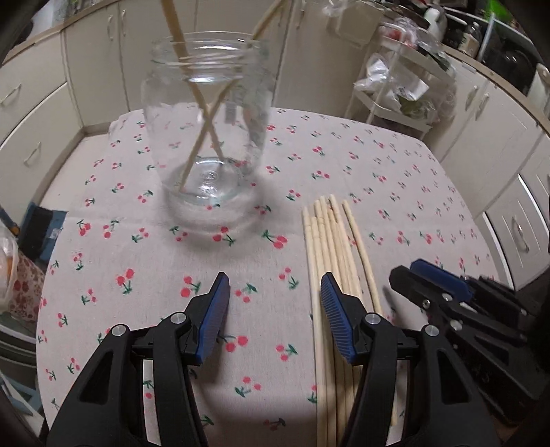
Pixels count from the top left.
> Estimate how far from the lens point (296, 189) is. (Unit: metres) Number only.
0.194
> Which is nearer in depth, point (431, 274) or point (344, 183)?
point (431, 274)
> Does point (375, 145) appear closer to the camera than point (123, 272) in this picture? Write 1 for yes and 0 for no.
0
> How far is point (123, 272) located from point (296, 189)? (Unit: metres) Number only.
0.162
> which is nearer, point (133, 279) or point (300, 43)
point (133, 279)
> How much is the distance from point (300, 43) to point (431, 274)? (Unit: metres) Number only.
0.958
